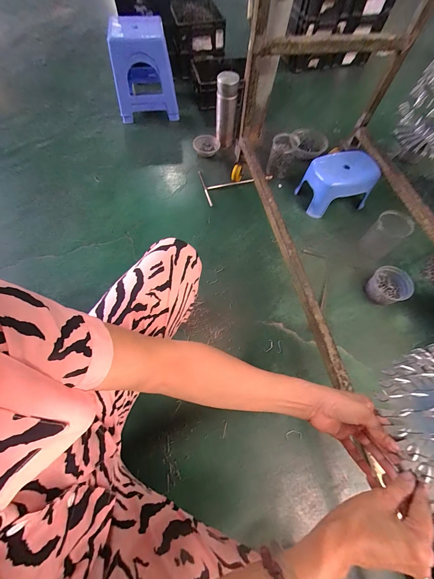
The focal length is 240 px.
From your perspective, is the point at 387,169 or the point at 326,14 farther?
the point at 326,14

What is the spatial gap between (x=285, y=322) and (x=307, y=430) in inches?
11.27

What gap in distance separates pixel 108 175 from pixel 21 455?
41.28 inches

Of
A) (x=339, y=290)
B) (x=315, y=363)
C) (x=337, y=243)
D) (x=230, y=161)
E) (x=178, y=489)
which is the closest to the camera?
(x=178, y=489)

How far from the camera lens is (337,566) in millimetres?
237

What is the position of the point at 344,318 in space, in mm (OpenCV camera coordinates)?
(398, 90, 756)

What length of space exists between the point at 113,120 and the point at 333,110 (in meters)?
1.33

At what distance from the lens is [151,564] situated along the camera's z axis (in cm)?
32.2

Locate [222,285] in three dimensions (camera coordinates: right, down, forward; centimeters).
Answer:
(1.7, -1.4, 79.8)

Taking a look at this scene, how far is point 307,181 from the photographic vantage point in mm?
914

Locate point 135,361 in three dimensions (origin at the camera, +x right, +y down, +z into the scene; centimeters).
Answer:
(-8.9, 7.8, 26.5)

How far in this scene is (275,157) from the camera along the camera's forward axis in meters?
0.97

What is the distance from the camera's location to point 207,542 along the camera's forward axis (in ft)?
1.16

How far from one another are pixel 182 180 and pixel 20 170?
645 mm

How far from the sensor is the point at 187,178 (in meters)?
1.02

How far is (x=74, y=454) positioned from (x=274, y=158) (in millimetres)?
1070

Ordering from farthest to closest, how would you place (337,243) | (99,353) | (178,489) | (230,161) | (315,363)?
(230,161) → (337,243) → (315,363) → (178,489) → (99,353)

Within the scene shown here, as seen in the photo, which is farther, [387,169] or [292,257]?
[387,169]

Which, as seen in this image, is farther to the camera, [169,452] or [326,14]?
[326,14]

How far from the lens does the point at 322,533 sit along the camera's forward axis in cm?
25.2

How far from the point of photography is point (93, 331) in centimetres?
22.6

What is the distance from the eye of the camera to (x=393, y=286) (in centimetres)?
77.0

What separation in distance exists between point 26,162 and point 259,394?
1229 mm
